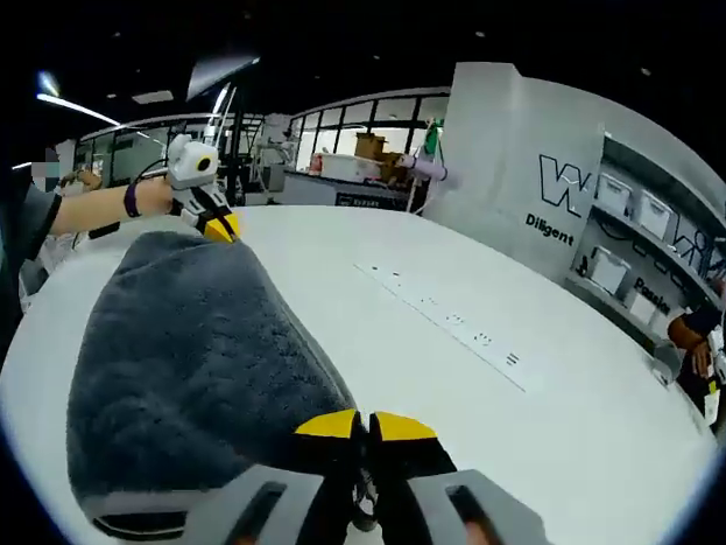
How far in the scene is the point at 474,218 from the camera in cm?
232.1

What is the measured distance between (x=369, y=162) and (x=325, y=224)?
1.925 meters

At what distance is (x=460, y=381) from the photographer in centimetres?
19.0

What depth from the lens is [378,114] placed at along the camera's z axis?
3.833 meters

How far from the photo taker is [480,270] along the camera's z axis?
20.15 inches

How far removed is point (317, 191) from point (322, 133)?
3.917 metres

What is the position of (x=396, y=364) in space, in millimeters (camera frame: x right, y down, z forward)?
(29, 79, 199)

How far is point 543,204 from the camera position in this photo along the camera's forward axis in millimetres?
1866

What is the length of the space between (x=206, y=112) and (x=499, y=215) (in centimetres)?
713.0

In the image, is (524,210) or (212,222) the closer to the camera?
(212,222)

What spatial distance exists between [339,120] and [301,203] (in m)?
3.405

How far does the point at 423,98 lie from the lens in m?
3.076

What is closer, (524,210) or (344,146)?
(524,210)

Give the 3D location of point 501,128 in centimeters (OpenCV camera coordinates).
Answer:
(139.8, -151.3, 190.5)

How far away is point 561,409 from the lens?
15.9cm

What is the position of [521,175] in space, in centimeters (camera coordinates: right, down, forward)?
(155.9, -100.4, 193.4)

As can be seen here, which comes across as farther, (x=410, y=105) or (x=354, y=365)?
(x=410, y=105)

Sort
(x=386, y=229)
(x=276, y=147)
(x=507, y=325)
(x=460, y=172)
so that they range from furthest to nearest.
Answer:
1. (x=276, y=147)
2. (x=460, y=172)
3. (x=386, y=229)
4. (x=507, y=325)

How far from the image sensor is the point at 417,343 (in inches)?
9.13

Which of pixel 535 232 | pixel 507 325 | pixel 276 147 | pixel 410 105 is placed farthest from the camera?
pixel 276 147

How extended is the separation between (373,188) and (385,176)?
1.557 feet

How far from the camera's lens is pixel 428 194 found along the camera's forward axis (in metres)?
2.625

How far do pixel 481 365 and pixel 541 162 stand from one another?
2.578 meters
